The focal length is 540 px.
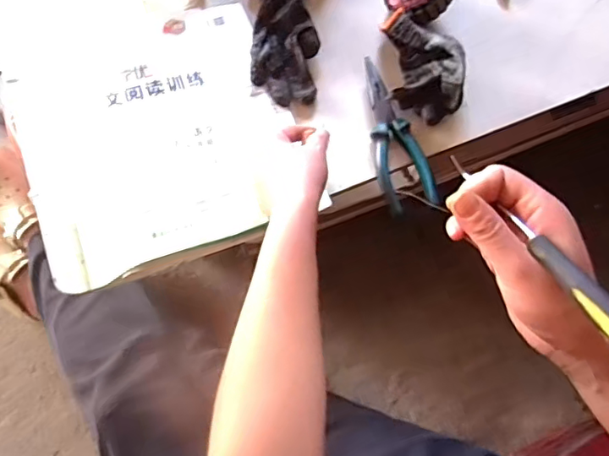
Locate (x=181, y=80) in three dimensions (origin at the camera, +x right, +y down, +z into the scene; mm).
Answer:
(-136, -165, 586)

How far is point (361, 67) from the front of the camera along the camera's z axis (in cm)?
61.6

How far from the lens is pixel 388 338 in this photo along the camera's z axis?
952 mm

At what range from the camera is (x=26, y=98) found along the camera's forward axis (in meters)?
0.602

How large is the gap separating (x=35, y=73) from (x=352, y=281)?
0.588m

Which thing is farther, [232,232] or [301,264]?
[232,232]

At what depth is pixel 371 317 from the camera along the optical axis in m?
0.953

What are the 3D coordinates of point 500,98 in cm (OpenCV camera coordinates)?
(22.7, -15.2, 62.6)

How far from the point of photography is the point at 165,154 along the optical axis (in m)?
0.562

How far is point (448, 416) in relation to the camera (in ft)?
3.089

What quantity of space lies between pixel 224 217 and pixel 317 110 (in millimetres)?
169

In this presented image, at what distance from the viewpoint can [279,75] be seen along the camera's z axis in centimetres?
61.2

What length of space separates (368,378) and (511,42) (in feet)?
1.912

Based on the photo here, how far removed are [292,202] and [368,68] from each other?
0.245 metres

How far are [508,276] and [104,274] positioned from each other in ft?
1.260

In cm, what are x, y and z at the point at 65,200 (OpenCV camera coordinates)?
(-25.4, -3.0, 56.7)

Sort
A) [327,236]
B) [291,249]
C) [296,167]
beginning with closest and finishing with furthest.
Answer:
[291,249] → [296,167] → [327,236]

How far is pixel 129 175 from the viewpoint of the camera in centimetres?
55.6

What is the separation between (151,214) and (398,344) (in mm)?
559

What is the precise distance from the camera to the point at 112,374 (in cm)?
64.5

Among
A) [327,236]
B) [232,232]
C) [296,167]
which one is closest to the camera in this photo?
[296,167]

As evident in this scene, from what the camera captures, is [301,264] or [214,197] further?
[214,197]
